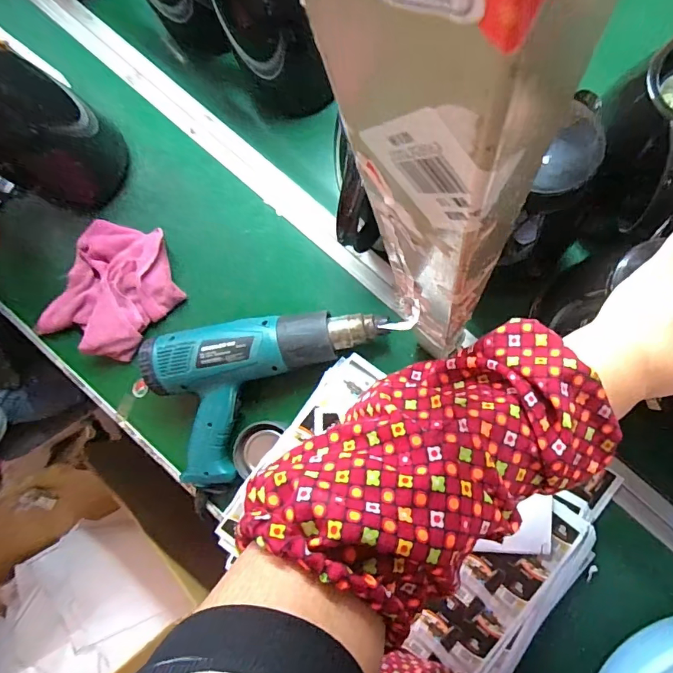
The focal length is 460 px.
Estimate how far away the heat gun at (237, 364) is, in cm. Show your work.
Edge pixels: (145, 383), (390, 331)
Actual size ≈ 28.9 cm
Size in the image = sqrt((390 - 145)^2 + (383 - 331)^2) = 250 px
Distance from the camera = focal length * actual size / size in the image = 460 * 28.9 / 250 = 53.2 cm
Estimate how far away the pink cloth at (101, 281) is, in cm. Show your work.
Edge pixels: (156, 229), (93, 356)
Actual size ≈ 18.0 cm
Size in the image = sqrt((156 - 93)^2 + (356 - 229)^2) = 142 px
Distance from the camera = focal length * actual size / size in the image = 460 * 18.0 / 142 = 58.3 cm
